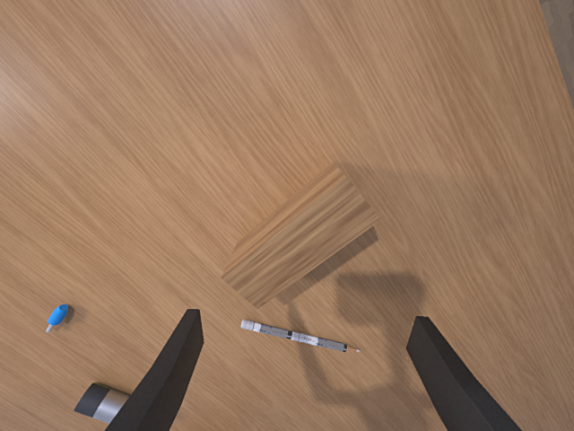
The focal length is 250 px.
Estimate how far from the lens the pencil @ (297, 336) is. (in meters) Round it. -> 0.23 m
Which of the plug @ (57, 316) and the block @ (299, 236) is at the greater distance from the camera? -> the plug
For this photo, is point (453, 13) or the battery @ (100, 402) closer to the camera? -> point (453, 13)
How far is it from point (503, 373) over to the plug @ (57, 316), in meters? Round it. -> 0.44 m
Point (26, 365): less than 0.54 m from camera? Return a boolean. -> true
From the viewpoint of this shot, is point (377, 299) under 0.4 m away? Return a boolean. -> true
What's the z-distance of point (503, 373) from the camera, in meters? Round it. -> 0.25 m
